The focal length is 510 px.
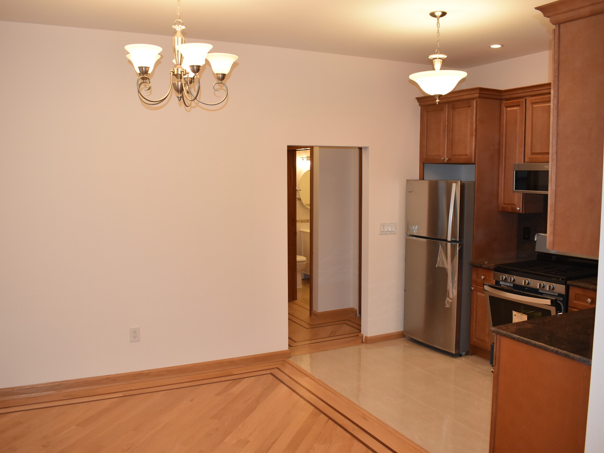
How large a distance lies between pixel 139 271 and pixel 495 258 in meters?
3.15

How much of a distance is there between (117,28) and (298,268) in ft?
13.8

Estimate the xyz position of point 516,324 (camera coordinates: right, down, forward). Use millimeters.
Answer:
(1125, 516, 2641)

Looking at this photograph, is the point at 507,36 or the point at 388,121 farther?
the point at 388,121

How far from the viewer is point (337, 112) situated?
4.72 meters

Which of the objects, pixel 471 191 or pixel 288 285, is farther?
pixel 288 285

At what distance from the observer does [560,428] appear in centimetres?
228

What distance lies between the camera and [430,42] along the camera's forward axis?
4176mm

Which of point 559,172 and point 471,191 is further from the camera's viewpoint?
point 471,191

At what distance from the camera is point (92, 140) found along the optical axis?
3903mm

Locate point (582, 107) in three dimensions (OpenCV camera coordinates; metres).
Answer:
(1.24, -0.53, 2.23)

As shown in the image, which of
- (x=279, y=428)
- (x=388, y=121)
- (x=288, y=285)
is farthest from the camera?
(x=288, y=285)

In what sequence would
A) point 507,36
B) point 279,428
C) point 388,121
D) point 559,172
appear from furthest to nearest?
1. point 388,121
2. point 507,36
3. point 279,428
4. point 559,172

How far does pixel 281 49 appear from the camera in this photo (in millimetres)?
4437

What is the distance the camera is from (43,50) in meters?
3.73

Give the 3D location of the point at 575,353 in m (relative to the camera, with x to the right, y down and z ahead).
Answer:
(1.18, 0.55, 2.18)

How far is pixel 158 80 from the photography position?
4.04m

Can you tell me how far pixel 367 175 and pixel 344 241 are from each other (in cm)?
129

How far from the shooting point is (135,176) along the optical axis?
4032 millimetres

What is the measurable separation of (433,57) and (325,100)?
4.97ft

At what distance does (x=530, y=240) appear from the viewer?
4.76m

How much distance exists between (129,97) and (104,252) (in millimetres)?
1217

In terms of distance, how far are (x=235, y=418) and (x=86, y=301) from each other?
1.50 meters
